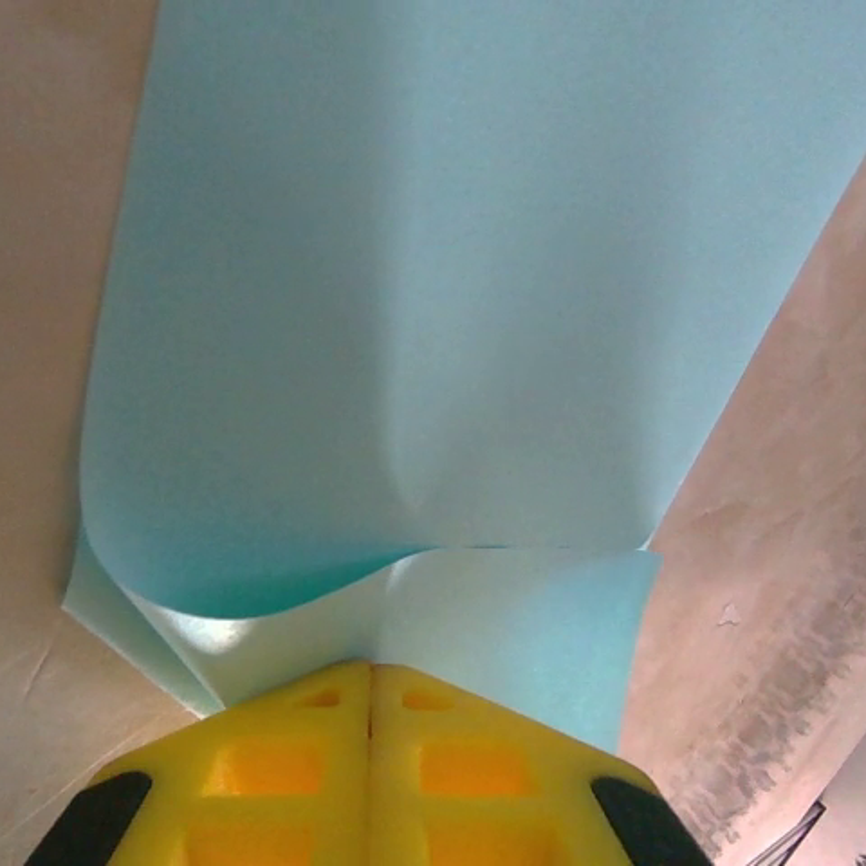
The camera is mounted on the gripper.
pre-approach gripper alignment for the paper at (457, 260) (metres; count left and up as positive):
(-0.008, +0.057)
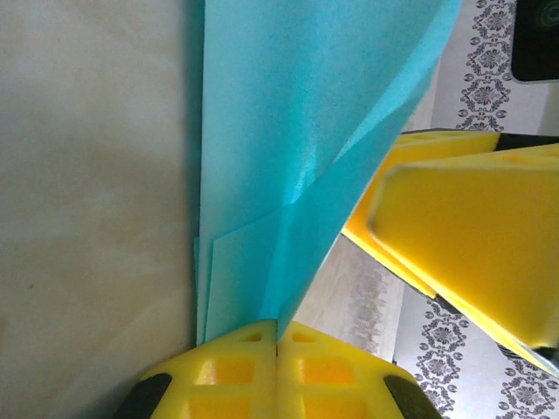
pre-approach gripper alignment for the light-blue sheet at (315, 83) (metres; count left and up as positive):
(-0.008, +0.064)
